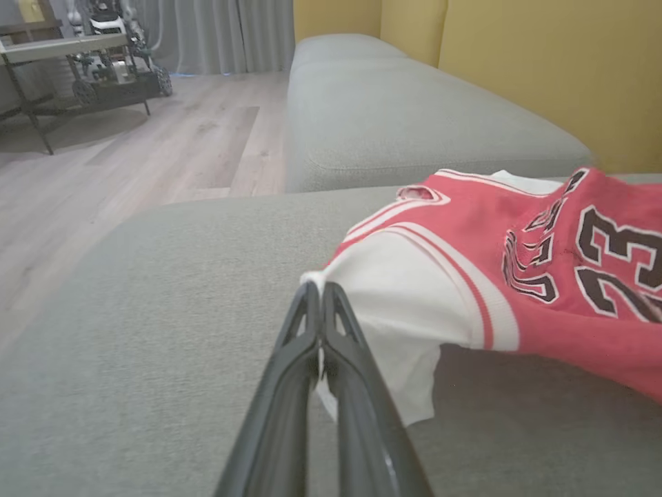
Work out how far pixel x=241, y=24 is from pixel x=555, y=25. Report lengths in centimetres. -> 267.8 cm
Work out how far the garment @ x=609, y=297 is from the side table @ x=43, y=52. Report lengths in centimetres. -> 196.3 cm
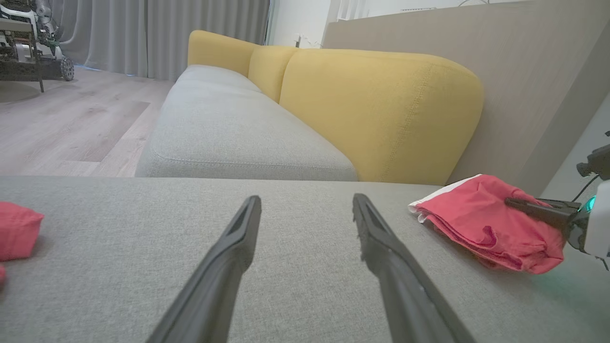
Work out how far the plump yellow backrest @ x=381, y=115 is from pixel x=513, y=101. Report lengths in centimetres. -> 34.2 cm
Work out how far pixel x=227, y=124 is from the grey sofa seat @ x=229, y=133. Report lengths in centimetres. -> 6.6 cm
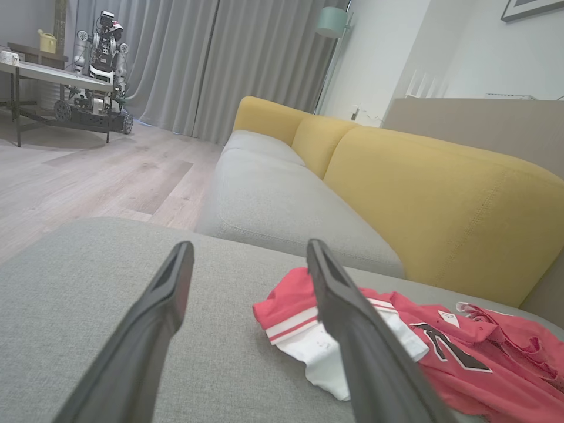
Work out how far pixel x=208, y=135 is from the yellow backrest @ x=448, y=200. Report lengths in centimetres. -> 287.7 cm
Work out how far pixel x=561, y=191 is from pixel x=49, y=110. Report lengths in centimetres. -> 312.3 cm
